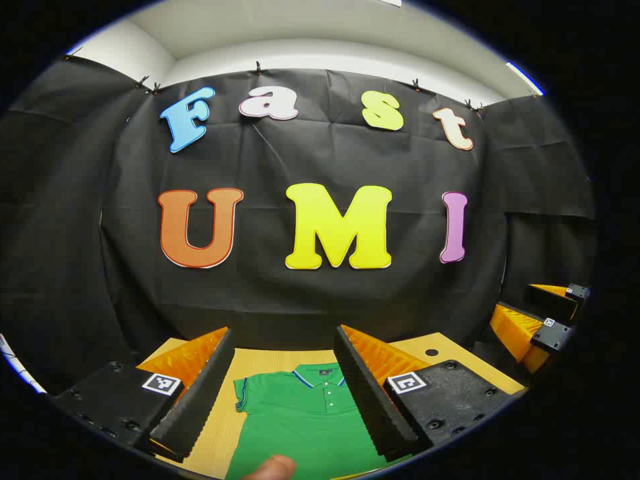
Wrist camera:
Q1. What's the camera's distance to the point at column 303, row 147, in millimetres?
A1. 649mm

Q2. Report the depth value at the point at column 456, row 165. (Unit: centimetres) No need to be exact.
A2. 69cm

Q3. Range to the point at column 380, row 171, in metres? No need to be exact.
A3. 0.69m

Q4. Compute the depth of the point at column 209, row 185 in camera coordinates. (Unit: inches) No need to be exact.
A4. 24in

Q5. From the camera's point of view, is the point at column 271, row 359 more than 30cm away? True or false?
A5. true

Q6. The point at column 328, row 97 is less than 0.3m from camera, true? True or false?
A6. false

